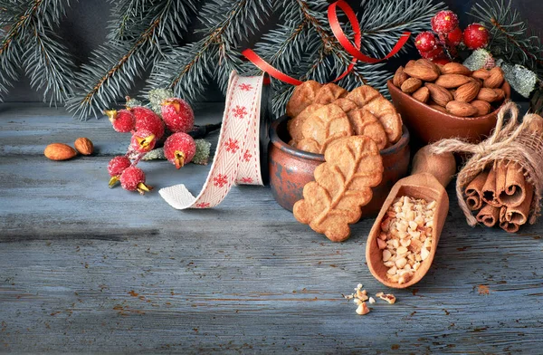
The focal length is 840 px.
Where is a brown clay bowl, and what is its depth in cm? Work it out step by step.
Position in the image: (306, 163)
Edges: (268, 163), (405, 174)
Apparent size = sqrt((405 - 268)**2 + (174 - 163)**2) = 137 px
Real size ~ 9.7 cm
Depth = focal length * real size / apparent size = 840 * 9.7 / 137 = 59.5 cm
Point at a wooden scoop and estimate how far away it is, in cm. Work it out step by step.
Position in the image: (414, 187)
Edges: (380, 282), (440, 155)
Apparent size = sqrt((440 - 380)**2 + (282 - 155)**2) = 140 px
Real size ~ 9.7 cm
Depth = focal length * real size / apparent size = 840 * 9.7 / 140 = 58.2 cm
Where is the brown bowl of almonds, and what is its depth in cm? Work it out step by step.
Position in the image: (448, 100)
Edges: (390, 94), (502, 103)
Apparent size = sqrt((502 - 390)**2 + (103 - 94)**2) = 112 px
Real size ~ 8.4 cm
Depth = focal length * real size / apparent size = 840 * 8.4 / 112 = 63.0 cm
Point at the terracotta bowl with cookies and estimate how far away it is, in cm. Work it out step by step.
Position in the image: (327, 129)
Edges: (269, 152), (404, 127)
Apparent size = sqrt((404 - 269)**2 + (152 - 127)**2) = 137 px
Real size ~ 9.8 cm
Depth = focal length * real size / apparent size = 840 * 9.8 / 137 = 60.1 cm
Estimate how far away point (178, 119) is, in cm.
66.9
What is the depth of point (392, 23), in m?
0.697
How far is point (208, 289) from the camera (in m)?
0.532
